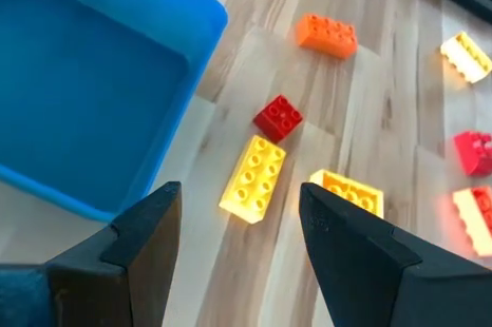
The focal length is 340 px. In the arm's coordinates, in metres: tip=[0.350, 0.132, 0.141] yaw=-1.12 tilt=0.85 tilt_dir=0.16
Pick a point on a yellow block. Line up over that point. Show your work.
Yellow block: pixel (254, 178)
Spot straight below the gripper: (163, 259)
Offset right in the picture: about 0.065 m
Offset up in the picture: about 0.060 m
Picture right, in the arm's axes = (cos(yaw), sin(yaw)) = (cos(-1.12), sin(-1.12)) = (0.436, -0.900)
Picture up, in the arm's axes = (-sin(yaw), cos(yaw)) = (0.900, 0.436)
Move = offset right * picture right + offset up * picture up = 0.065 * (0.436, -0.900) + 0.060 * (0.900, 0.436) = (0.082, -0.032) m
New position = tip + move = (0.350, 0.132) + (0.082, -0.032) = (0.432, 0.100) m
Length of the move = sqrt(0.082^2 + (-0.032)^2) = 0.088 m
Lined up before the move (within 0.02 m)? 0.088 >= 0.02, so no
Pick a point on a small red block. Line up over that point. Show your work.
Small red block: pixel (277, 117)
Spot straight below the gripper: (163, 259)
Offset right in the picture: about 0.089 m
Offset up in the picture: about 0.120 m
Picture right, in the arm's axes = (cos(yaw), sin(yaw)) = (cos(-1.12), sin(-1.12)) = (0.436, -0.900)
Picture up, in the arm's axes = (-sin(yaw), cos(yaw)) = (0.900, 0.436)
Move = offset right * picture right + offset up * picture up = 0.089 * (0.436, -0.900) + 0.120 * (0.900, 0.436) = (0.147, -0.028) m
New position = tip + move = (0.350, 0.132) + (0.147, -0.028) = (0.497, 0.104) m
Length of the move = sqrt(0.147^2 + (-0.028)^2) = 0.150 m
Lined up before the move (within 0.02 m)? 0.150 >= 0.02, so no
